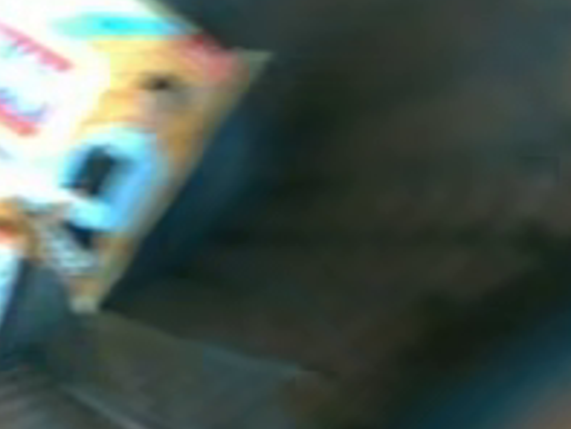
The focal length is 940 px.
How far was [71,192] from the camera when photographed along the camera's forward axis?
388 millimetres

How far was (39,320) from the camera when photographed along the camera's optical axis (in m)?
0.40

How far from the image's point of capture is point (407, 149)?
1.131 feet

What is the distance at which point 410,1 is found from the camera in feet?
1.13

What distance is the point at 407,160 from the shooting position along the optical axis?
34.3 centimetres

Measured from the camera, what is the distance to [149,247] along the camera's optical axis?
1.370 feet

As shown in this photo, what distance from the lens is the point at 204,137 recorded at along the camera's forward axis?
1.385ft

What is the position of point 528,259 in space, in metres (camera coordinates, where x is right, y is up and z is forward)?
(0.061, -0.011, 0.259)

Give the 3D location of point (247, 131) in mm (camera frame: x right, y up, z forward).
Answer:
(-19, 39, 441)

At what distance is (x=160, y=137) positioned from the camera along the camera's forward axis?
1.310ft

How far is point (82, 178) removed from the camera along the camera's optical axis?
1.274ft

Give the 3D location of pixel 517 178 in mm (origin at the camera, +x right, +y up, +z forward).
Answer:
(66, 11, 293)
